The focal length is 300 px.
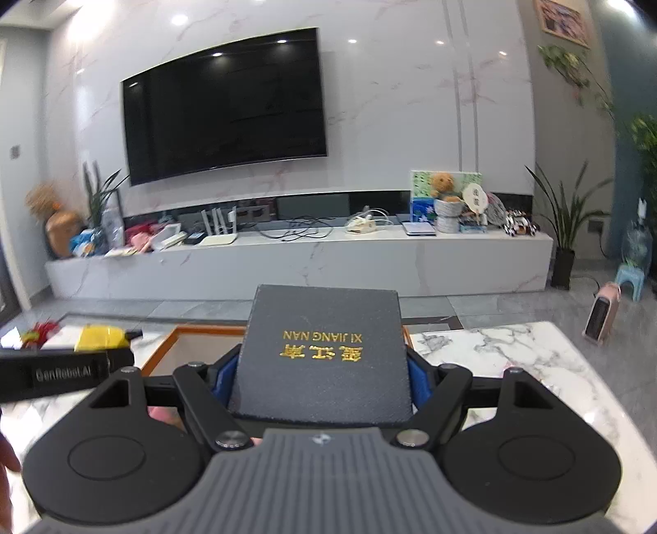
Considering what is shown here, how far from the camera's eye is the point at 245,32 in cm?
126.3

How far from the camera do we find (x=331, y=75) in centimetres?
131.7

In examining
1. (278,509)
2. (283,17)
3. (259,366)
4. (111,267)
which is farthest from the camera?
(111,267)

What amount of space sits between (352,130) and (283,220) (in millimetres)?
633

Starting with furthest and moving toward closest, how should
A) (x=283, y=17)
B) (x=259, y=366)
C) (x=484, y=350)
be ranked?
(x=283, y=17) > (x=484, y=350) > (x=259, y=366)

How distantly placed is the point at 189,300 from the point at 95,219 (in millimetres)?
958

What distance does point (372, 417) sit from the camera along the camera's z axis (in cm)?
9.3

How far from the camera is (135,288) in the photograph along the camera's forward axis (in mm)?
1671

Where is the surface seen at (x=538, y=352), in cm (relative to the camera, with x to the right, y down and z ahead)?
(37.3, 12.4, 40.3)

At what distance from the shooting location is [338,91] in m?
1.347

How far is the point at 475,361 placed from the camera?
16.65 inches

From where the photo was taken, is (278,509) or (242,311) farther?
(242,311)

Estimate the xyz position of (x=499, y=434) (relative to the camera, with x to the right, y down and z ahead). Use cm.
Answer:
(4.0, 3.4, 5.2)

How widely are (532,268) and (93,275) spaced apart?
105.92 inches

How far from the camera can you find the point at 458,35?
1099mm

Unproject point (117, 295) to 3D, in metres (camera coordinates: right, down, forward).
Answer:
(-1.319, 0.119, 1.730)

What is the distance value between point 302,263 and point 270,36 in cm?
121.1

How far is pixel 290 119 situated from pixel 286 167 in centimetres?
26.5

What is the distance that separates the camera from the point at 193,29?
1271mm

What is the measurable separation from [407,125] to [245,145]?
83.5 centimetres

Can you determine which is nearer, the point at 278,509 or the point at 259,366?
the point at 278,509

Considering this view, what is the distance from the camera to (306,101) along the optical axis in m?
1.336

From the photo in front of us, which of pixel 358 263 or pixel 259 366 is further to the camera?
pixel 358 263
